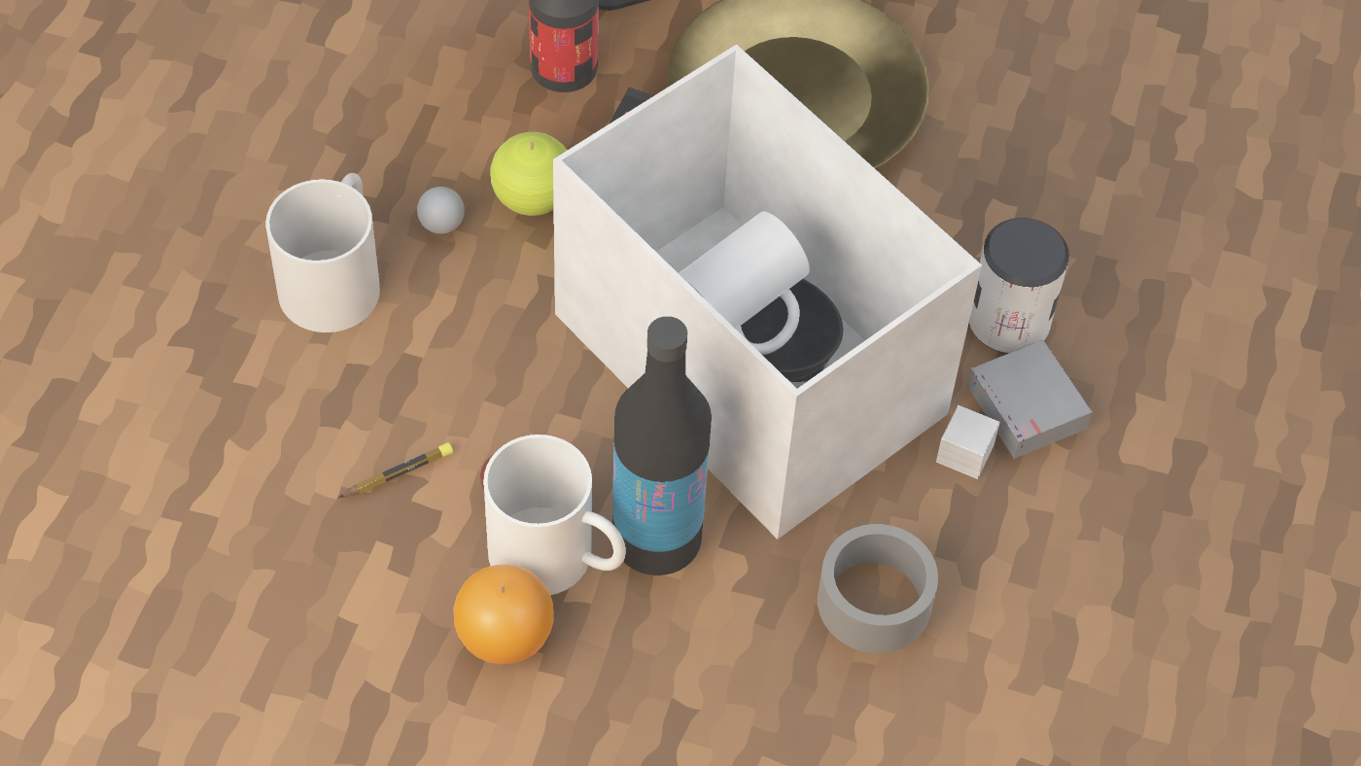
If I drew a straight line from the box near x=1029, y=399 to the bottle near x=661, y=458, how long would it be in metres? Roughly is fine. Answer in JSON.
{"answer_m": 0.4}
Say how far the mug near x=751, y=274 is from point x=1168, y=668. Answer in metres. Roughly is fine. Answer in JSON.
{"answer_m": 0.5}
How far off is the box near x=1029, y=399 from whoever took this picture in metres? Roughly is fine. Answer in JSON.
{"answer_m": 2.2}
What's the camera's distance to the mug near x=751, y=274 in metres? Roughly is fine. Answer in JSON.
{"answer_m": 2.1}
How much distance separates the camera from the ball near x=440, y=210 in metres? Roughly is fine. Answer in JSON.
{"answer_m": 2.2}
